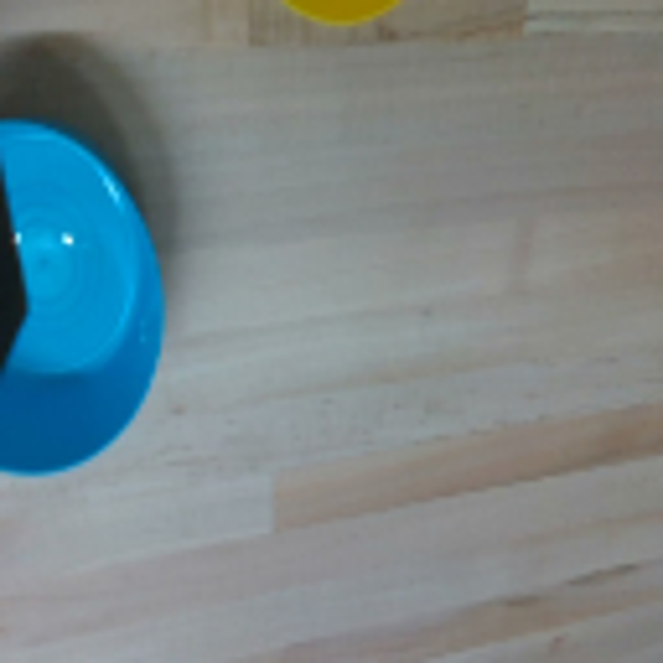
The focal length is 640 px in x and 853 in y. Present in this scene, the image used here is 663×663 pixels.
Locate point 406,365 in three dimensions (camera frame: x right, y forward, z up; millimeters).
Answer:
(46, 395, -16)

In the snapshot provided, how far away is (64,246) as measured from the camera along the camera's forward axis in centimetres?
32.3

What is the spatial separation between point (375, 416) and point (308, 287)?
83 mm

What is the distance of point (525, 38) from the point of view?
1.130 feet

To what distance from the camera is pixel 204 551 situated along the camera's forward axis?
1.329ft

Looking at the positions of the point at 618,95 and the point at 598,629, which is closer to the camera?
the point at 618,95

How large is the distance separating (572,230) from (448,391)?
105 mm

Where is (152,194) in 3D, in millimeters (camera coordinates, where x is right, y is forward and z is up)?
(-91, 325, 51)

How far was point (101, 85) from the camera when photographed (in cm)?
30.3

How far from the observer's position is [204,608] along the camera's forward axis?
0.420 meters

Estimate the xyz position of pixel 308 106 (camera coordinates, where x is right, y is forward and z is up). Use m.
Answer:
(-0.012, 0.329, 0.086)

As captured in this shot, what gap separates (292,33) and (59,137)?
0.377ft

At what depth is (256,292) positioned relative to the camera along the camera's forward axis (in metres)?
0.356

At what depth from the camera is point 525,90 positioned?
13.93 inches

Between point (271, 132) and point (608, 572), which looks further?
point (608, 572)

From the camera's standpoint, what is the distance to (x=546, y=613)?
50.0cm

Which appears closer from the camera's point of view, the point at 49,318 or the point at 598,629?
the point at 49,318

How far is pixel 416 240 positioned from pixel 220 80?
0.128 metres

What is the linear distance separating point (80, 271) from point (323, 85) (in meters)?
0.143

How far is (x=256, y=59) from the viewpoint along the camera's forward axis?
315 mm

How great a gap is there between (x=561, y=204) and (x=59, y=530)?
329mm
